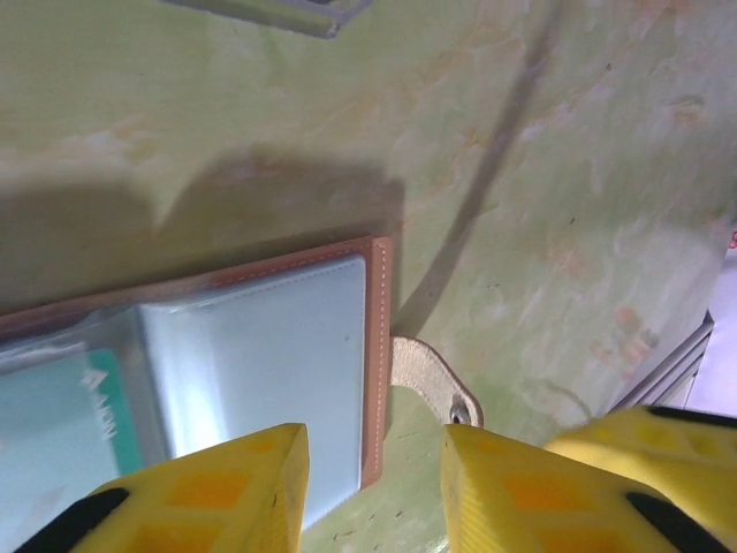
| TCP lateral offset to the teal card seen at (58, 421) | Left by 0.06 m. |
